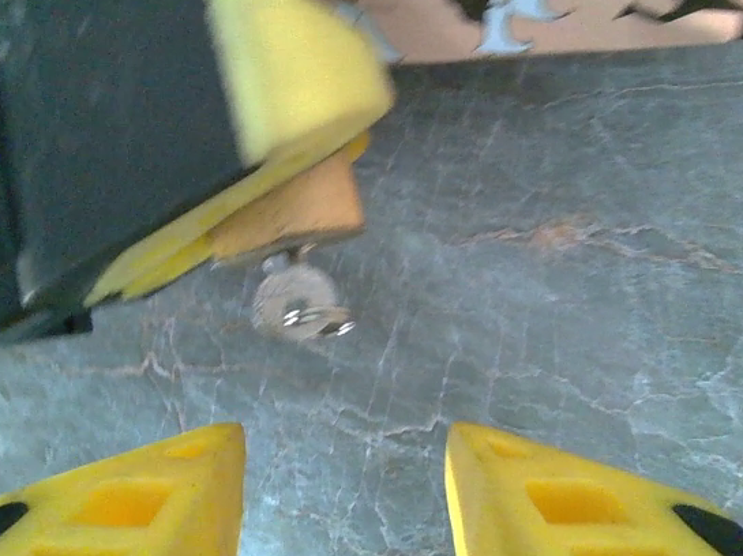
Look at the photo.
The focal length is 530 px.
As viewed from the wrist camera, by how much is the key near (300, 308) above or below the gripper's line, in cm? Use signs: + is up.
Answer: 1.6
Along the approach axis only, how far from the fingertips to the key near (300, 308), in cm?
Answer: 2.0
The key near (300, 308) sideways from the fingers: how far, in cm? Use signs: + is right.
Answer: -0.9
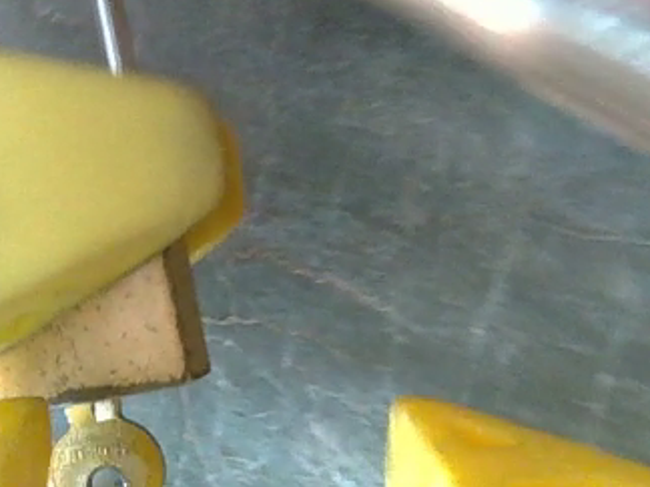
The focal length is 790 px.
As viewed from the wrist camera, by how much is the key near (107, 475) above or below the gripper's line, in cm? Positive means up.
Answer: -1.3
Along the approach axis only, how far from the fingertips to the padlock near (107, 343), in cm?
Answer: 0.9
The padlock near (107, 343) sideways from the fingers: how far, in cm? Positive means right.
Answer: -1.4
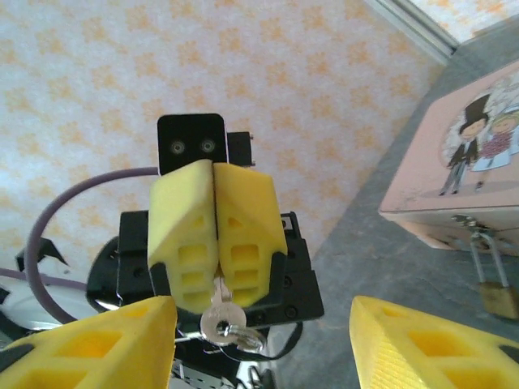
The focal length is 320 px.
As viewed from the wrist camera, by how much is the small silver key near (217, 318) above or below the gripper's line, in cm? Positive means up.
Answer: -2.2
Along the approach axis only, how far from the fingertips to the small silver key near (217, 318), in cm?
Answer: 1.8
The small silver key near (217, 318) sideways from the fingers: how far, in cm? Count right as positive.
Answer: -1.7
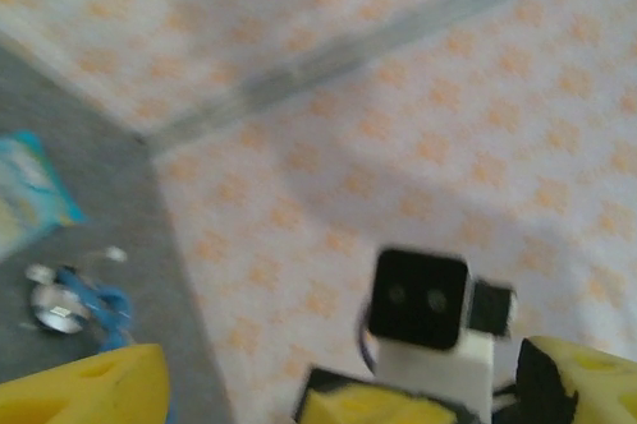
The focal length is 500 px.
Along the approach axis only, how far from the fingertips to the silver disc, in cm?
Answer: 23.2
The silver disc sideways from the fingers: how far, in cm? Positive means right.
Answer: -22.4
